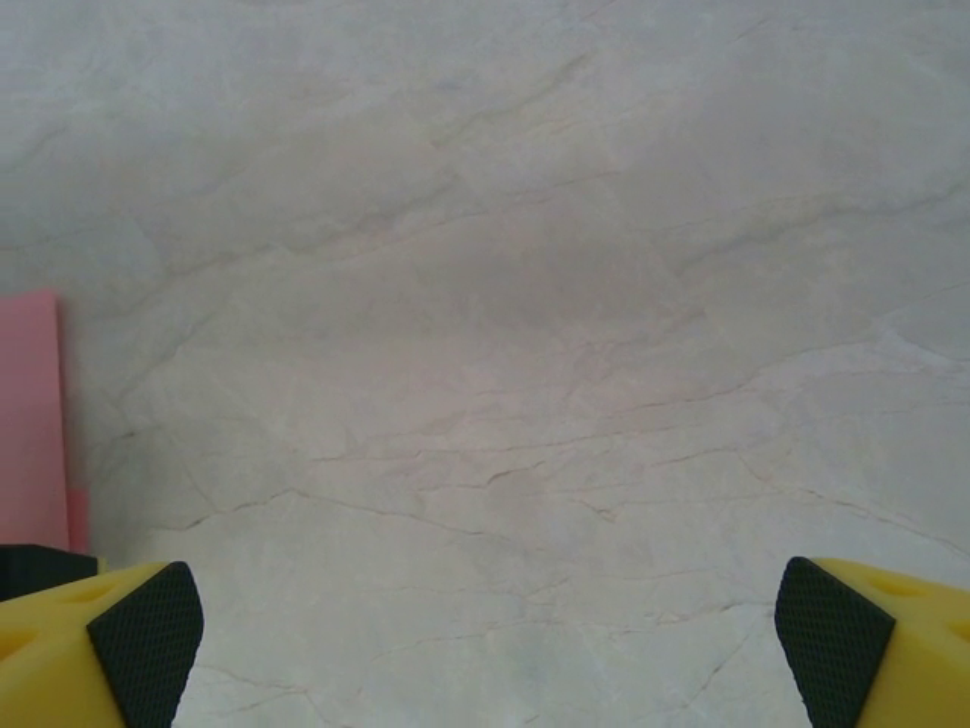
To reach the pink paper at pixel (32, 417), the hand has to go left.
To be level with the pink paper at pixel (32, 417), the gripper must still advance 7.0 in.
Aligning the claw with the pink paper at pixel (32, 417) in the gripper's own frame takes 8.6 in to the left and 3.0 in down.
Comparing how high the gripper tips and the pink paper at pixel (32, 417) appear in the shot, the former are lower.
